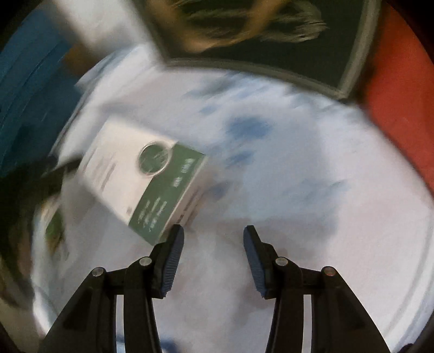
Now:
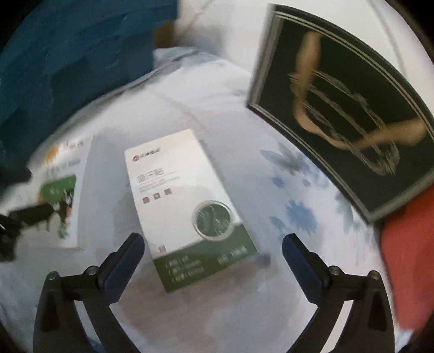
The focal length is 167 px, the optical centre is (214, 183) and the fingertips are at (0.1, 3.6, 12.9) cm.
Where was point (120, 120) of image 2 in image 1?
[72, 152]
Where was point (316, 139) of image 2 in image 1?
[226, 49]
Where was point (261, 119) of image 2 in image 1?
[182, 68]
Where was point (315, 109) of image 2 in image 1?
[209, 27]
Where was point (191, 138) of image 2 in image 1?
[114, 118]
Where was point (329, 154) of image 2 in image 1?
[251, 53]
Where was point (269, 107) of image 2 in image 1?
[178, 55]
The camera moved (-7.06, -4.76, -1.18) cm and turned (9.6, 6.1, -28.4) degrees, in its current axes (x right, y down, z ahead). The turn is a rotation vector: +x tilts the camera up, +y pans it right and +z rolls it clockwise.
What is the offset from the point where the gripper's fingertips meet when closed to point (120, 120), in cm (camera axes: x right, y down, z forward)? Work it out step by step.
Match in image 1: (72, 152)
Lens distortion: too large to triangulate
Depth ~ 21.0 cm
Right of the camera ~ -14.1 cm
Down from the camera ~ -9.4 cm
Offset = (right, down, depth) - fingertips = (-14.1, -9.4, 21.0) - (0.1, 3.6, 12.9) = (-14.2, -13.0, 8.1) cm
Would the fingertips close on that exact spot? no
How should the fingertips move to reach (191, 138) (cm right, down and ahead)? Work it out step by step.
Match in image 1: (114, 118)
Lens distortion: too large to triangulate
Depth ~ 15.5 cm
Right of the camera = (x - centre x) * depth / focal length = (191 - 214) * 15.5 / 167 = -2.1 cm
Down from the camera = (y - centre y) * depth / focal length = (138 - 183) * 15.5 / 167 = -4.2 cm
Offset = (right, down, depth) - fingertips = (-2.1, -4.2, 15.5) - (0.1, 3.6, 12.9) = (-2.2, -7.8, 2.6) cm
Would the fingertips close on that exact spot? no
